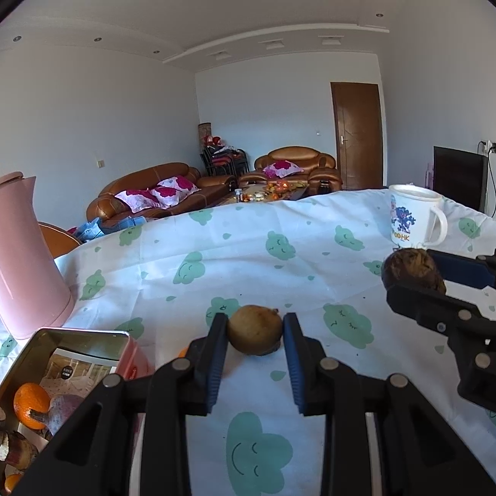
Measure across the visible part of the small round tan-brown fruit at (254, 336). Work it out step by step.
Physical size ≈ 2.4 cm
Endpoints: (253, 355), (256, 305)
Size in pixels = √((256 − 253)² + (355 − 305)²) = 50 px
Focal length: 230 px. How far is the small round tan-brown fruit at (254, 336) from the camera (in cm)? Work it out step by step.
Distance = focal length × physical size / size in pixels = 230 × 2.4 / 50 = 11.0 cm
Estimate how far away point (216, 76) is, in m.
3.481
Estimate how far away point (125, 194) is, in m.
2.140
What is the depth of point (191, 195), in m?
2.759
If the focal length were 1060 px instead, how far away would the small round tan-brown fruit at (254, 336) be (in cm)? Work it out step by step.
Distance = focal length × physical size / size in pixels = 1060 × 2.4 / 50 = 50.9 cm
